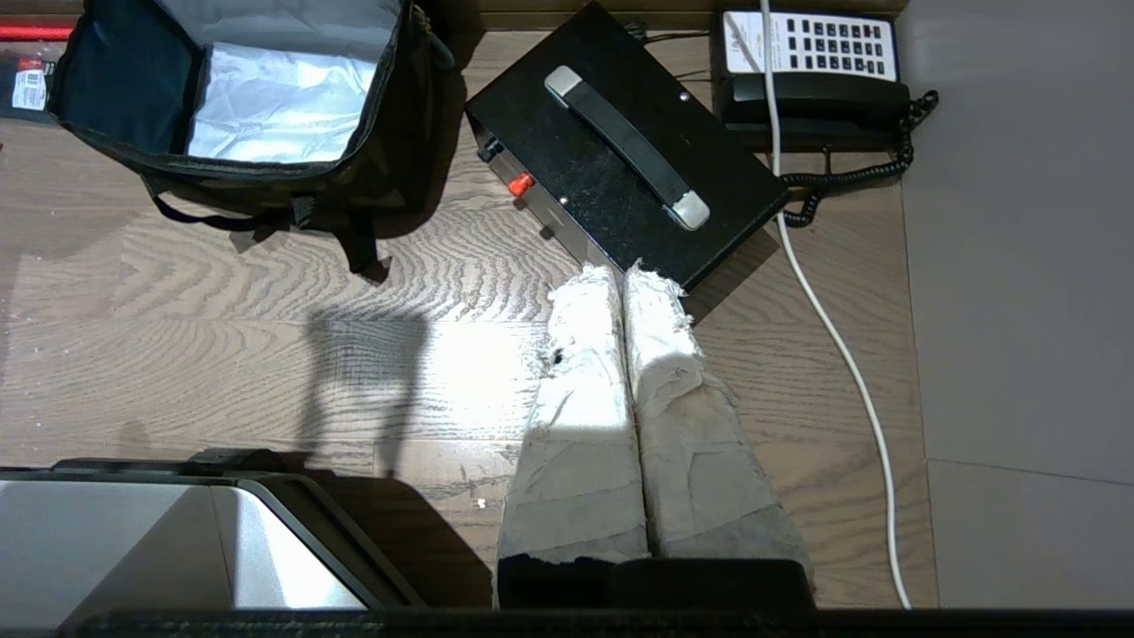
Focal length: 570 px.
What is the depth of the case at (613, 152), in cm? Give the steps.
True size ~ 27.6 cm
Endpoints: (522, 57), (720, 263)
Apparent size = sqrt((720 - 522)**2 + (263 - 57)**2) = 286 px
Depth = focal length * true size / apparent size = 570 * 27.6 / 286 = 55.0 cm
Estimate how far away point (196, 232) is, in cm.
67.8
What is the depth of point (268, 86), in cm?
69.9
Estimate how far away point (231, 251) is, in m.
0.673
